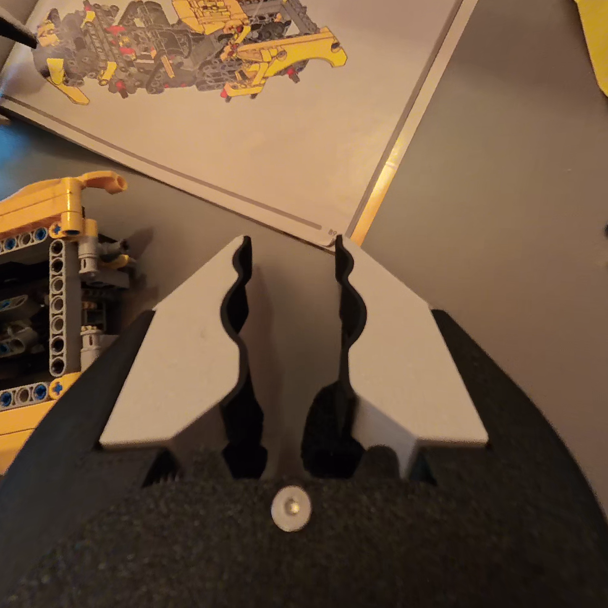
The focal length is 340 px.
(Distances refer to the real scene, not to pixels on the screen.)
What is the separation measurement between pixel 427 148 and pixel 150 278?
0.495ft

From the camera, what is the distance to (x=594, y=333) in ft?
0.427

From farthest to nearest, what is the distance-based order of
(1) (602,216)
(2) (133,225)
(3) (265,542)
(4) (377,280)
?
1. (2) (133,225)
2. (1) (602,216)
3. (4) (377,280)
4. (3) (265,542)

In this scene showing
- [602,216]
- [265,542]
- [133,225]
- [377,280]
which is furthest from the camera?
[133,225]

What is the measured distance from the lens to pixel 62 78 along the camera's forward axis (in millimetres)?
184

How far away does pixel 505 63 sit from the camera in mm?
148

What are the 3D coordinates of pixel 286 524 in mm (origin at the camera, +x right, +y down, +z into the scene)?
(-3, 33, 55)

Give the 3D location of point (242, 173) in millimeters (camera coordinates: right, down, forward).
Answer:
(-32, -69, 170)

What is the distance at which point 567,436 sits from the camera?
0.129 m

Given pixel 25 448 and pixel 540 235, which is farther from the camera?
pixel 540 235

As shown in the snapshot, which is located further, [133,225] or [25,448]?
[133,225]

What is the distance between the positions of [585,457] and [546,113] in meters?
0.138

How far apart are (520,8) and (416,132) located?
0.077 m

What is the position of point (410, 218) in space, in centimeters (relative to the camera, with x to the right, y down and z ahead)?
(4.8, -3.9, 15.0)

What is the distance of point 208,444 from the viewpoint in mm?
71

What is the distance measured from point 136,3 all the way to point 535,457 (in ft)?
0.920

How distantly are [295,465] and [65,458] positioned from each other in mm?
103

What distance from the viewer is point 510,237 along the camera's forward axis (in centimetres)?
14.0

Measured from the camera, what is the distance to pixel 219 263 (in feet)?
0.367

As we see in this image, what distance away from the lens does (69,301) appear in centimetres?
13.3

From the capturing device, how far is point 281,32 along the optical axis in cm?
17.4

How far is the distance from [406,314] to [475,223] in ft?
0.258
